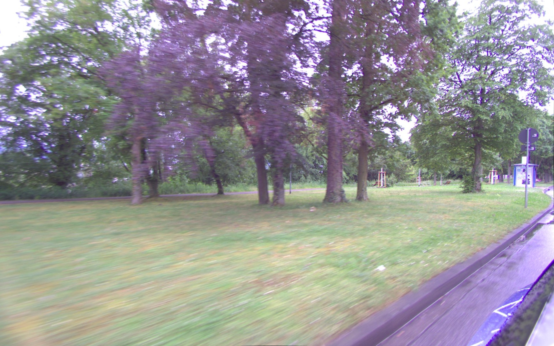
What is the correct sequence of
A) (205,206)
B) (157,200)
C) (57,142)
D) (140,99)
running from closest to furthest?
(140,99) → (205,206) → (157,200) → (57,142)

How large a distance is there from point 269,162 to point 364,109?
5502mm

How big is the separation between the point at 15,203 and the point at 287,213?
571 inches

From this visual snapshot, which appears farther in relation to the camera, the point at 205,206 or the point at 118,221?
the point at 205,206

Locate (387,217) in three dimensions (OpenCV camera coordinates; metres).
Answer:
(3.12, 1.26, 7.82)

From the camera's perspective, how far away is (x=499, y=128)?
18.2 m

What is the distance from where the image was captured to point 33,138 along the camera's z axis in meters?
23.7

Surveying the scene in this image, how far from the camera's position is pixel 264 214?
9673mm

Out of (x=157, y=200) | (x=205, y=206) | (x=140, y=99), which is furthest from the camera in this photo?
(x=157, y=200)

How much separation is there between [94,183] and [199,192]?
791 cm

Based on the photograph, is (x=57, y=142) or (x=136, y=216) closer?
(x=136, y=216)

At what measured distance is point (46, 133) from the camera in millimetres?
22453

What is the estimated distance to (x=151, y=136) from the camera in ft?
19.7

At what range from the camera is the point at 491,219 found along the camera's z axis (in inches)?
304

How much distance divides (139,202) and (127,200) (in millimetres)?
2780

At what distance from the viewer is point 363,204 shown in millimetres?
11319

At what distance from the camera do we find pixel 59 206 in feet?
43.0

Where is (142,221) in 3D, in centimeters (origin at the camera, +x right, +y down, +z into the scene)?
(-418, 157, 915)

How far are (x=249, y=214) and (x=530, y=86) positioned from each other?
21040 millimetres

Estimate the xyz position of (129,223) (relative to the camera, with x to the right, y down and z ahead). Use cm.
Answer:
(-434, 157, 865)

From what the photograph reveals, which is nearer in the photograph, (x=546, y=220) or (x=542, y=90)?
(x=546, y=220)

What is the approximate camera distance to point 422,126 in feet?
68.7

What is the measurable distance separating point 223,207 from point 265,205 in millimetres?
1949
